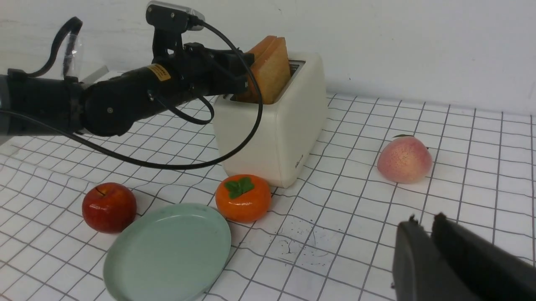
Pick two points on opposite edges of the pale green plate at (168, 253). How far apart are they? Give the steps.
Physical span: about 18.5 cm
Edge pixels: (108, 252), (229, 252)
Span in the image = 229 - 108 = 121 px
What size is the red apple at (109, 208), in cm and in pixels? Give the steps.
Physical span: about 7.9 cm
Edge pixels: (109, 182), (109, 233)
Span in the image = 233 - 182 = 51 px
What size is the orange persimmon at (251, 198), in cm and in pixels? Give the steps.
Physical span: about 8.6 cm
Edge pixels: (215, 198), (271, 198)
Span in the image = 271 - 215 = 56 px
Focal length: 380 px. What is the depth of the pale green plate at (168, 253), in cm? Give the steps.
Distance = focal length * physical span / span in the image = 380 * 18.5 / 121 = 58.1 cm
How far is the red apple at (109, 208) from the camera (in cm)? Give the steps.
Distance = focal length * physical span / span in the image = 380 * 7.9 / 51 = 58.9 cm
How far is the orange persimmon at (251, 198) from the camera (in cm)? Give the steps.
Distance = focal length * physical span / span in the image = 380 * 8.6 / 56 = 58.4 cm
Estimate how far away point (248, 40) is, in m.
0.909
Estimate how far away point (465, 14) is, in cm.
66.4
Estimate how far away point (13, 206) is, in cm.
73.3
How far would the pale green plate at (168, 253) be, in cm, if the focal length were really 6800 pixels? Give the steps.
Distance = focal length * physical span / span in the image = 6800 * 18.5 / 121 = 1039.7 cm
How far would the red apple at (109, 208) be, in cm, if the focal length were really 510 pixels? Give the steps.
Distance = focal length * physical span / span in the image = 510 * 7.9 / 51 = 79.0 cm
